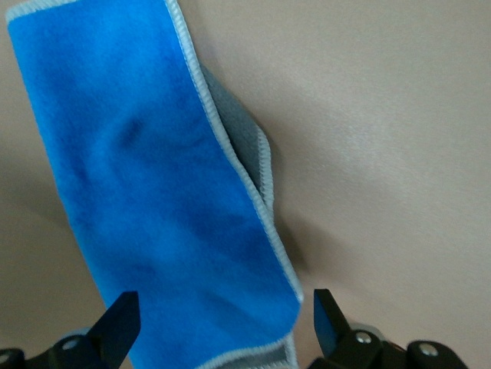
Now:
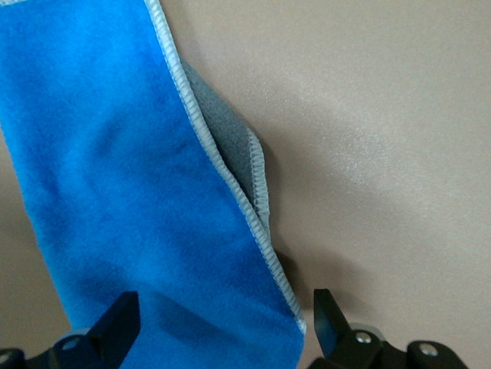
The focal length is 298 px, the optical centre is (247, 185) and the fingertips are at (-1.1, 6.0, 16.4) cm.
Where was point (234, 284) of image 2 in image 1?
[242, 259]
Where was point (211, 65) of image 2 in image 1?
[225, 68]
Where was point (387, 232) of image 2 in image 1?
[372, 215]
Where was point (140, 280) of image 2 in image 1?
[160, 255]
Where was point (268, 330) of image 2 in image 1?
[270, 298]
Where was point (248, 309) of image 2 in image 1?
[253, 280]
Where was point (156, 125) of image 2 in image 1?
[178, 122]
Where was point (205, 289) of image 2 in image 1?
[217, 263]
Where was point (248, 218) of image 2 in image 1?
[255, 203]
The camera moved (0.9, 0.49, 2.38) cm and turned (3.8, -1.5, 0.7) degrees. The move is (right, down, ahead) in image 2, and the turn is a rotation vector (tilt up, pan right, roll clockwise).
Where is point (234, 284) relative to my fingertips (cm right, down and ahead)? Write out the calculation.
Same point in image 1: (242, 259)
Lens distortion: small
With the camera's turn undone = (242, 259) rotated by (-3.8, 1.5, -0.7) degrees = (251, 280)
Disparity in x = 251 - 234 = 17 px
Pixels from centre = 251 - 247 = 4 px
Depth = (focal length * move right - pixels from centre * move ahead) / disparity = (298 * 0.9 - 4 * 2.38) / 17 = (268.2 - 9.52) / 17 = 258.68 / 17 = 15.2 cm
Right of the camera = (x - centre x) * depth / focal length = (234 - 247) * 15.2 / 298 = -0.7 cm
Down from the camera = (y - centre y) * depth / focal length = (284 - 185) * 15.2 / 298 = 5.0 cm
Offset = (right, down, depth) - fingertips = (-0.7, 5.0, 15.2) - (-1.1, 6.0, 16.4) = (0.4, -1.0, -1.2) cm
Between the fingers? maybe
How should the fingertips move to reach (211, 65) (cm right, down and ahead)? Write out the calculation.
Same point in image 1: (225, 68)
Lens distortion: small
With the camera's turn undone = (225, 68) rotated by (-3.8, 1.5, -0.7) degrees = (232, 91)
Disparity in y = 91 - 65 = 26 px
Pixels from centre = 91 - 185 = -94 px
Depth = (focal length * move down - pixels from centre * move ahead) / disparity = (298 * 0.49 - (-94) * 2.38) / 26 = (146.02 - (-223.72)) / 26 = 369.74 / 26 = 14.2 cm
Right of the camera = (x - centre x) * depth / focal length = (211 - 247) * 14.2 / 298 = -1.7 cm
Down from the camera = (y - centre y) * depth / focal length = (65 - 185) * 14.2 / 298 = -5.7 cm
Offset = (right, down, depth) - fingertips = (-1.7, -5.7, 14.2) - (-1.1, 6.0, 16.4) = (-0.6, -11.7, -2.2) cm
Between the fingers? no
